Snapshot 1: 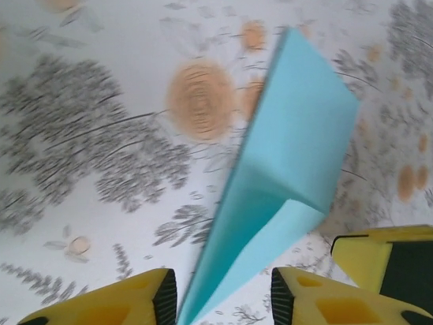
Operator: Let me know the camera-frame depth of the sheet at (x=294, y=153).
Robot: Roughly 21.0 cm.
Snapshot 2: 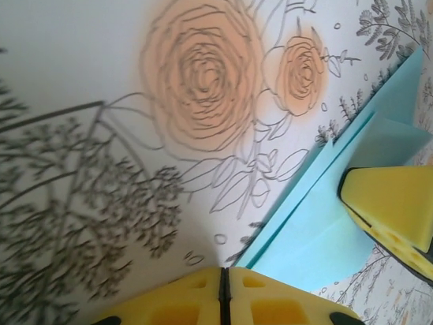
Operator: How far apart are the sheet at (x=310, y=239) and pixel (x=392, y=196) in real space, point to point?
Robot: Around 3.8 cm.
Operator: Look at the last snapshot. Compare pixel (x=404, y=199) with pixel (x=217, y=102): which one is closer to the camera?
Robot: Pixel (x=217, y=102) is in front.
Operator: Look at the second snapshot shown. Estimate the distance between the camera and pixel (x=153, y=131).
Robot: Roughly 7.0 cm.
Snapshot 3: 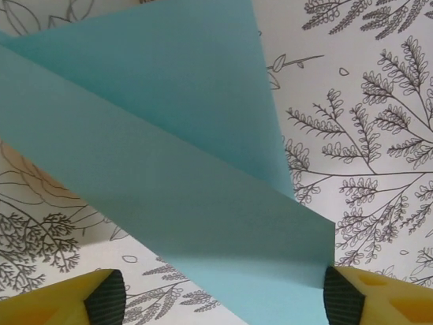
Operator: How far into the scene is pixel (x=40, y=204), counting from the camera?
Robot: Looks like 9.8 cm.
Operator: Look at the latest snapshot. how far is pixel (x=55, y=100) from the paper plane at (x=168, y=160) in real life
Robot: Somewhere around 3.3 cm.
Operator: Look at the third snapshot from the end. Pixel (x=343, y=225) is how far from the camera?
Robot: Around 25.2 cm.
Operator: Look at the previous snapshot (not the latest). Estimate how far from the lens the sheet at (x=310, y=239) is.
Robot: About 13.0 cm.
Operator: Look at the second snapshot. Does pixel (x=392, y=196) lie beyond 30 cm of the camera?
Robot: no
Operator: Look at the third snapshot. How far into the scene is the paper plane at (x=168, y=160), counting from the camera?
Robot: Around 8.6 cm.
